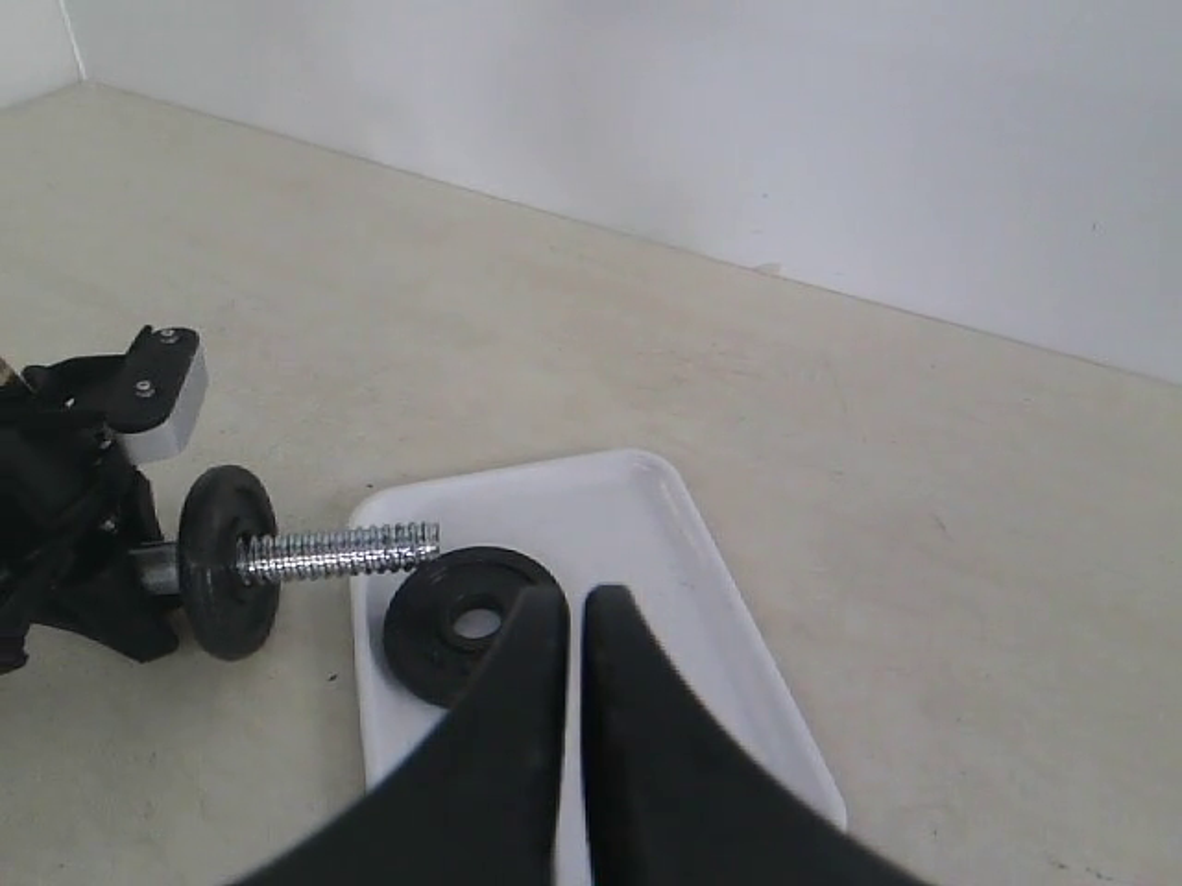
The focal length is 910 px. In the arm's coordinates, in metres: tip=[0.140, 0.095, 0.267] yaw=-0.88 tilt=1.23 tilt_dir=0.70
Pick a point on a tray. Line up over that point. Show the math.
Tray: pixel (684, 556)
Going straight down, the gripper lands: below the picture
Offset right in the picture ~ 0.057 m
Offset up in the picture ~ 0.263 m
Picture right, in the arm's axes = (cos(yaw), sin(yaw)) = (cos(-0.88), sin(-0.88)) = (0.637, -0.771)
Picture up, in the arm's axes = (-sin(yaw), cos(yaw)) = (0.771, 0.637)
Move = offset right * picture right + offset up * picture up = 0.057 * (0.637, -0.771) + 0.263 * (0.771, 0.637) = (0.239, 0.124) m
Target = tip + move = (0.140, 0.095) + (0.239, 0.124) = (0.379, 0.219) m
Length of the move = sqrt(0.239**2 + 0.124**2) = 0.269 m
Lined up before the move (within 0.02 m)? 0.269 >= 0.02, so no
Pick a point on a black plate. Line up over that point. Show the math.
Black plate: pixel (466, 626)
Going straight down, the gripper lands: below the picture
Offset right in the picture ~ -0.060 m
Offset up in the picture ~ 0.213 m
Picture right, in the arm's axes = (cos(yaw), sin(yaw)) = (cos(-0.88), sin(-0.88)) = (0.637, -0.771)
Picture up, in the arm's axes = (-sin(yaw), cos(yaw)) = (0.771, 0.637)
Move = offset right * picture right + offset up * picture up = -0.060 * (0.637, -0.771) + 0.213 * (0.771, 0.637) = (0.126, 0.182) m
Target = tip + move = (0.140, 0.095) + (0.126, 0.182) = (0.266, 0.277) m
Length of the move = sqrt(0.126**2 + 0.182**2) = 0.221 m
Lined up before the move (within 0.02 m)? 0.221 >= 0.02, so no
